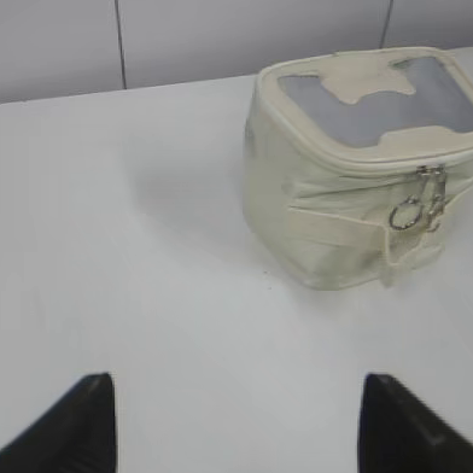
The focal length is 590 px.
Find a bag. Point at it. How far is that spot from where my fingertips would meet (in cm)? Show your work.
Where the fingertips would meet: pixel (236, 427), depth ~ 12.0 cm
Bag: pixel (368, 163), depth ~ 39.7 cm
Forward = object depth - fingertip depth = 39.7 - 12.0 = 27.7 cm
Right of the fingertips ~ 9.4 cm
Down from the fingertips ~ -9.4 cm
Total distance = sqrt(forward**2 + right**2 + down**2) = sqrt(27.7**2 + 9.4**2 + (-9.4)**2) = 30.7 cm
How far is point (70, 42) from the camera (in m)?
0.708
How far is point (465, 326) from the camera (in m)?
0.474
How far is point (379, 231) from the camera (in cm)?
44.2
